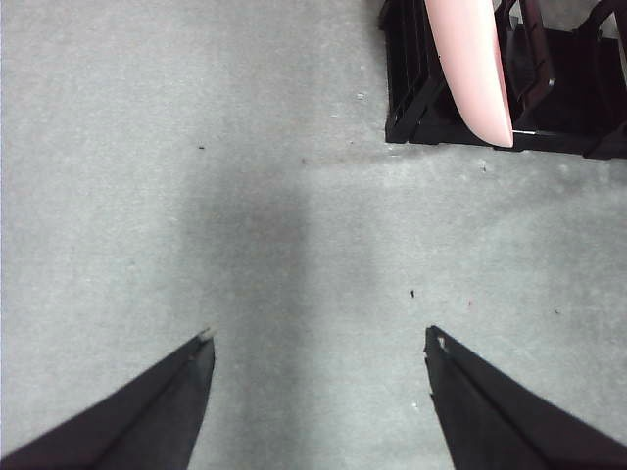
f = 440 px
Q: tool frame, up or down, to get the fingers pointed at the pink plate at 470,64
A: Up.
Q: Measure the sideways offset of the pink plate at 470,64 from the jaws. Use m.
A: Right: 0.072 meters.
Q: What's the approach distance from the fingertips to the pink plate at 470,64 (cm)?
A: 13.0 centimeters.
